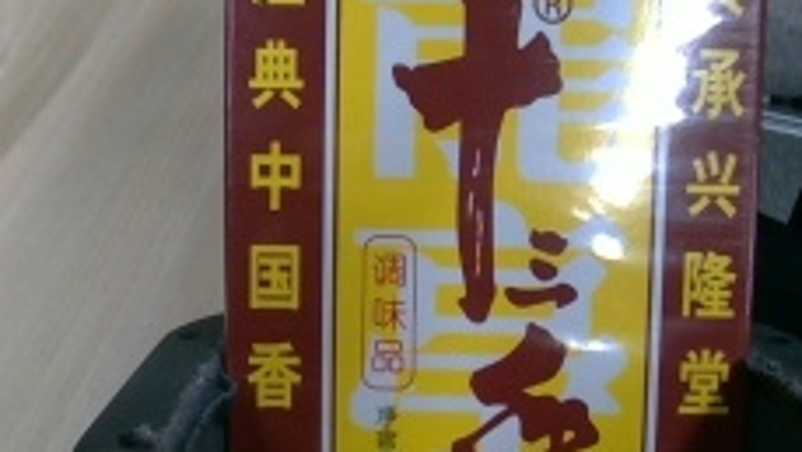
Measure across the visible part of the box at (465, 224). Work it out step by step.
Physical size ≈ 5.7 cm
Edges: (229, 224), (751, 224)
Apparent size = 751 - 229 = 522 px
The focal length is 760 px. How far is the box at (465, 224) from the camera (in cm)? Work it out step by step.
Depth = focal length · physical size / apparent size = 760 · 5.7 / 522 = 8.3 cm
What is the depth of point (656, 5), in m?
0.081
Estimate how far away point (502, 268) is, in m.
0.084
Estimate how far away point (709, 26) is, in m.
0.081
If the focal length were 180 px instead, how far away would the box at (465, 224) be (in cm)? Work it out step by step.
Depth = focal length · physical size / apparent size = 180 · 5.7 / 522 = 2.0 cm
